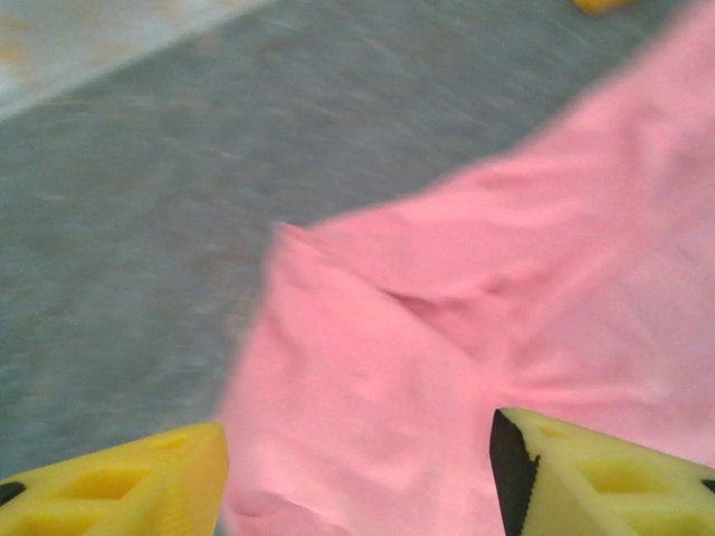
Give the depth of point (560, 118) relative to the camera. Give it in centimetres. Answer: 35.7 cm
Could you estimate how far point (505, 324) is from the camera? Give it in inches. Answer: 11.6 in
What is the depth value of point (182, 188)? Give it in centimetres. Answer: 34.4 cm
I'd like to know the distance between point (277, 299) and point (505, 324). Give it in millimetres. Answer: 156 mm
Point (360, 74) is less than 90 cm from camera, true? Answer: yes
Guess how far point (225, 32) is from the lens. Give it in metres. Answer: 0.404 m
